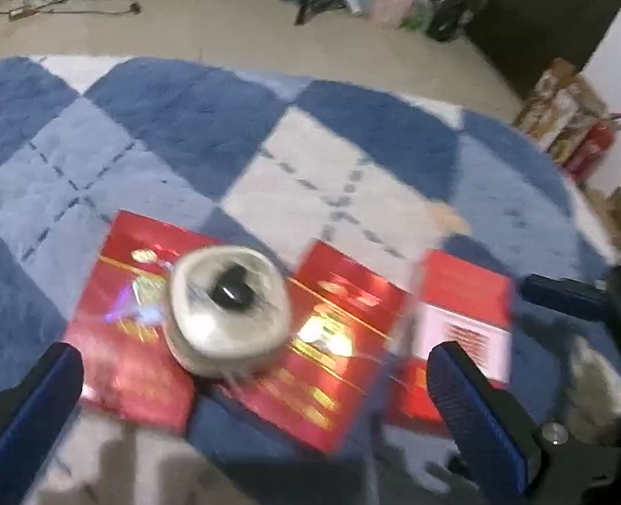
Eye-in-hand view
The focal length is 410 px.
- Can you tell how far the spot at (284, 374) is from the camera?
- About 15.3 centimeters
- Which is the far one, the spot at (551, 154) or the spot at (33, 209)?
- The spot at (551, 154)
- What's the distance from my viewpoint to the spot at (196, 229)?
- About 19.2 centimeters
- Looking at this photo, is the spot at (92, 380) farther from the camera than the spot at (71, 239)? Reply YES or NO.
- NO
- Would you say the spot at (195, 484) lies more than 20 centimeters from where the camera is? Reply YES or NO.
- NO
